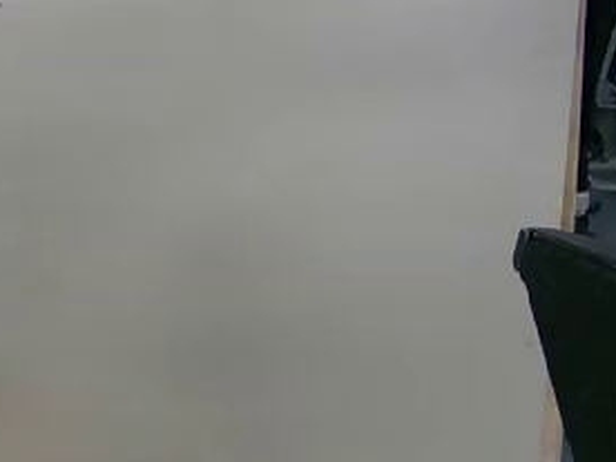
For this image, determine the depth of the surface at <507, 45>.
[A] 11.9 centimeters [B] 35.1 centimeters [C] 20.4 centimeters

B

What's the distance to the surface at <554, 164> from the camera position?
[A] 59.7 centimeters [B] 29.0 centimeters

B

Where along the depth axis is the surface at <494, 5>, counting from the camera?
[A] 37.8 centimeters [B] 83.1 centimeters

A

What's the distance to the surface at <476, 159> from the camera position?
[A] 28.8 centimeters [B] 14.5 centimeters

A

I want the depth gap: how far behind the surface at <496, 456> is the surface at <547, 32>?
[A] 8.1 centimeters [B] 16.6 centimeters

B

what's the real distance the surface at <545, 235> to the surface at <476, 159>
[A] 40.4 centimeters [B] 8.6 centimeters [C] 18.7 centimeters

C

